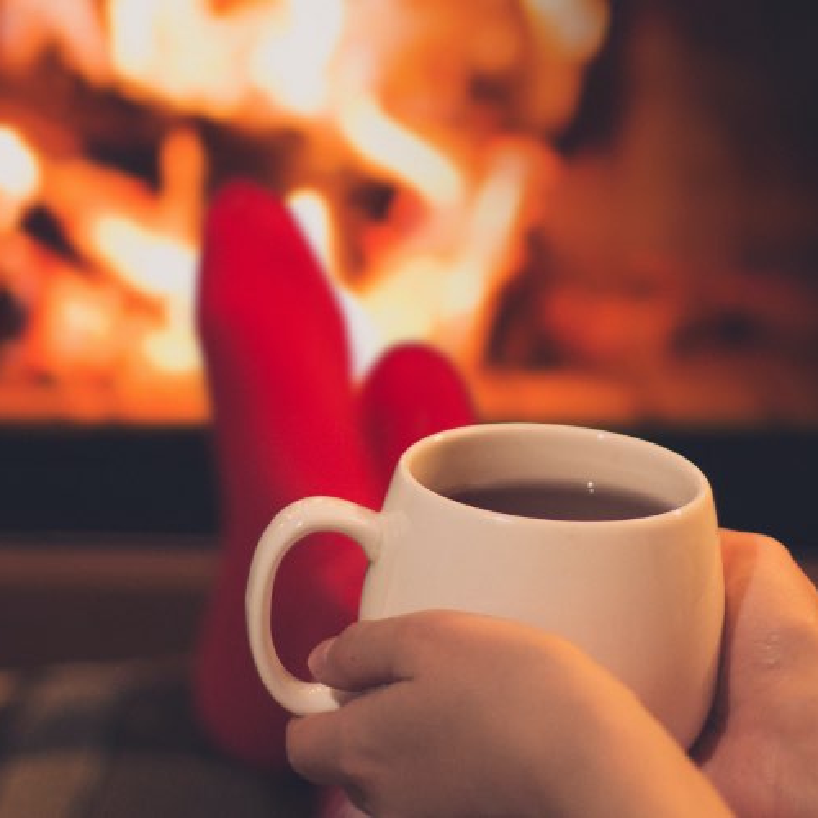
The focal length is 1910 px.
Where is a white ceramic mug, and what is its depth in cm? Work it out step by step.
Position in the image: (532, 560)
Endpoints: (265, 539), (722, 575)
Span in pixels = √((722 - 265)² + (575 - 539)²) = 458 px
True span ≈ 11.7 cm
Depth = focal length · true span / span in pixels = 1910 · 11.7 / 458 = 48.8 cm
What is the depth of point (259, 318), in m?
0.88
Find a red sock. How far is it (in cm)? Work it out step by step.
Position in the image: (270, 457)
Endpoints: (270, 195), (270, 766)
Span in pixels = 766 - 195 = 571 px
True span ≈ 25.6 cm
Depth = focal length · true span / span in pixels = 1910 · 25.6 / 571 = 85.6 cm
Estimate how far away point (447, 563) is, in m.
0.48
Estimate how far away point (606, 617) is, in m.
0.48
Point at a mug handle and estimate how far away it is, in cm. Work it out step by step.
Position in the image: (269, 575)
Endpoints: (270, 696), (321, 499)
Span in pixels = √((321 - 270)² + (696 - 499)²) = 203 px
True span ≈ 5.3 cm
Depth = focal length · true span / span in pixels = 1910 · 5.3 / 203 = 49.9 cm
